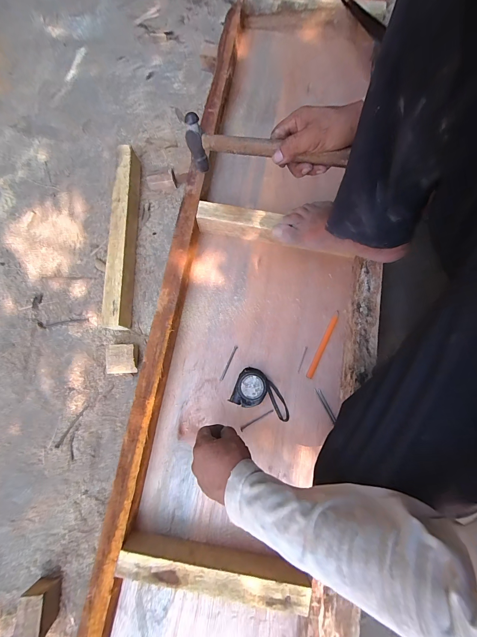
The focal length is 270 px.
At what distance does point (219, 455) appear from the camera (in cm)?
35.9

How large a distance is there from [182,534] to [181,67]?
1.09 metres

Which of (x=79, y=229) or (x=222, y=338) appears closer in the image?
(x=222, y=338)

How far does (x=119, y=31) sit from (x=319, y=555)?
4.008 feet

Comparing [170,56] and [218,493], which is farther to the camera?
[170,56]

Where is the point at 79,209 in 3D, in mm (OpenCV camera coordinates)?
(-391, -269, 664)

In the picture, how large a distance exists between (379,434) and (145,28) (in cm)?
113.1

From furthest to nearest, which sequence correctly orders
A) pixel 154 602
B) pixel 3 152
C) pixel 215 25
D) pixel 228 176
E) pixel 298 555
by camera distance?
pixel 215 25, pixel 3 152, pixel 228 176, pixel 154 602, pixel 298 555

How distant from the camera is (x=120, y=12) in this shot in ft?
2.56

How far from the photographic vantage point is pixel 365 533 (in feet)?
0.78

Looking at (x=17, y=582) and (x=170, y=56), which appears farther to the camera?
(x=170, y=56)

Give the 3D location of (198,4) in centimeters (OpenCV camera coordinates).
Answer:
(-11.5, -91.0, 78.2)

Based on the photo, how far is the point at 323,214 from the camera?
1.638ft

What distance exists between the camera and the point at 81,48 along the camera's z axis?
747 millimetres

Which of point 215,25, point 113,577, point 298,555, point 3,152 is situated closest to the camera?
point 298,555

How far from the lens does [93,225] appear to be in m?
0.65

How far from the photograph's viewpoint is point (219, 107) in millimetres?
590

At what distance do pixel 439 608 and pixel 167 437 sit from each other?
418mm

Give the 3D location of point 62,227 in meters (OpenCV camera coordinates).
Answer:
(-0.425, -0.219, 0.652)

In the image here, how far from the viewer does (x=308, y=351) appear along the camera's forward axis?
538mm

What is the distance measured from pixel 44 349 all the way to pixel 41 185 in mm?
416

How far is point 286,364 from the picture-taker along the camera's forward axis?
1.751 ft

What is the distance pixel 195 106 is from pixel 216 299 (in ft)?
1.75
